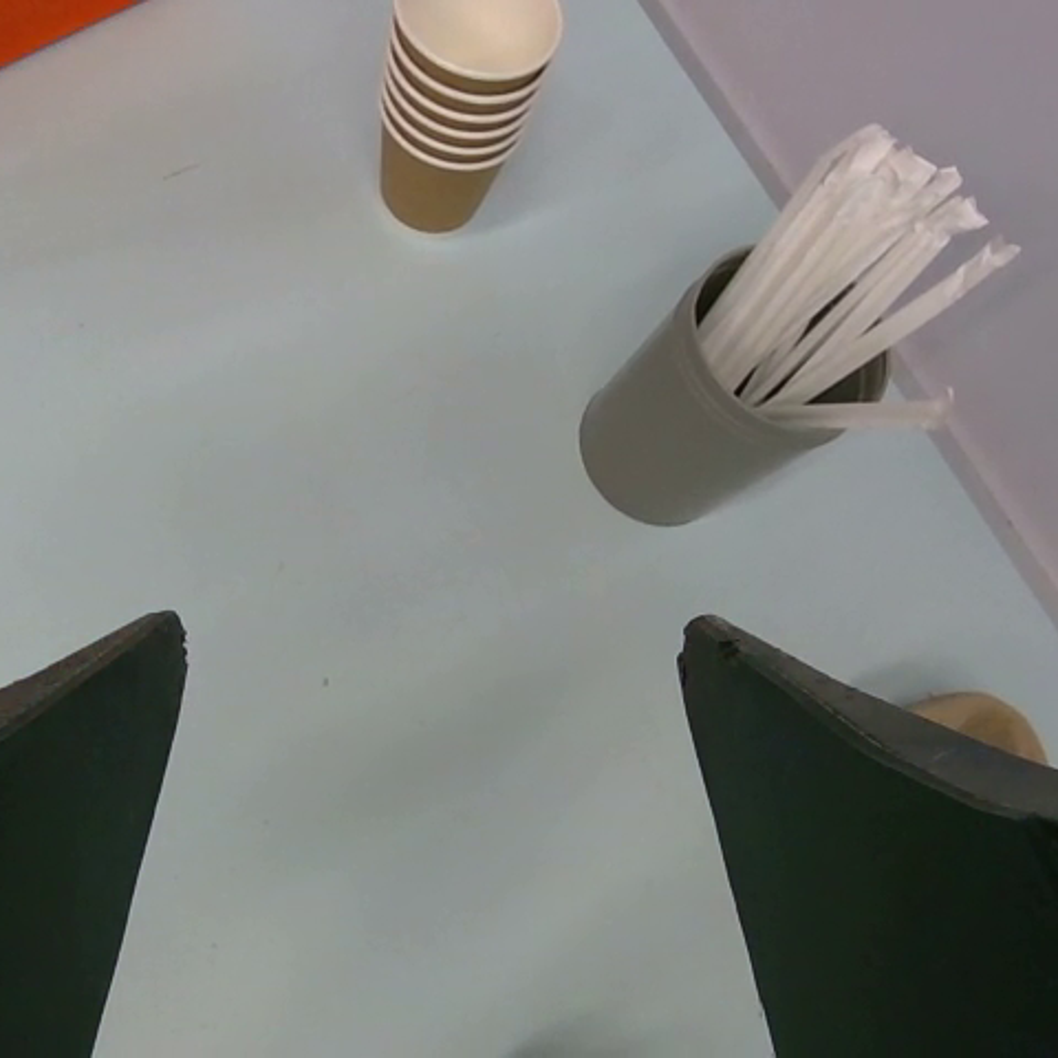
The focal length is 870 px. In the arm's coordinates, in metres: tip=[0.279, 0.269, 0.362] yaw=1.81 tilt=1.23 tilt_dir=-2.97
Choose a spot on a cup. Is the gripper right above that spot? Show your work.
Cup: pixel (435, 192)
Spot straight below the gripper: (316, 766)
Gap right in the image ≈ 0.052 m
Gap up in the image ≈ 0.329 m
Image right, in the arm's axes = (cos(yaw), sin(yaw)) = (cos(1.81), sin(1.81)) = (-0.237, 0.972)
Image up, in the arm's axes = (-sin(yaw), cos(yaw)) = (-0.972, -0.237)
Move = gap right × image right + gap up × image up = 0.052 × (-0.237, 0.972) + 0.329 × (-0.972, -0.237) = (-0.332, -0.027) m
Goal = tip + move = (0.279, 0.269) + (-0.332, -0.027) = (-0.053, 0.242) m
Length of the move = √((-0.332)² + (-0.027)²) = 0.333 m
Lined up (within 0.02 m)? 0.333 ≥ 0.02, so no
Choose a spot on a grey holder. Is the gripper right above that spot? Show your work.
Grey holder: pixel (671, 446)
Spot straight below the gripper: (316, 766)
Gap right in the image ≈ 0.175 m
Gap up in the image ≈ 0.161 m
Image right, in the arm's axes = (cos(yaw), sin(yaw)) = (cos(1.81), sin(1.81)) = (-0.237, 0.972)
Image up, in the arm's axes = (-sin(yaw), cos(yaw)) = (-0.972, -0.237)
Move = gap right × image right + gap up × image up = 0.175 × (-0.237, 0.972) + 0.161 × (-0.972, -0.237) = (-0.198, 0.132) m
Goal = tip + move = (0.279, 0.269) + (-0.198, 0.132) = (0.081, 0.401) m
Length of the move = √((-0.198)² + 0.132²) = 0.238 m
Lined up (within 0.02 m)? 0.238 ≥ 0.02, so no
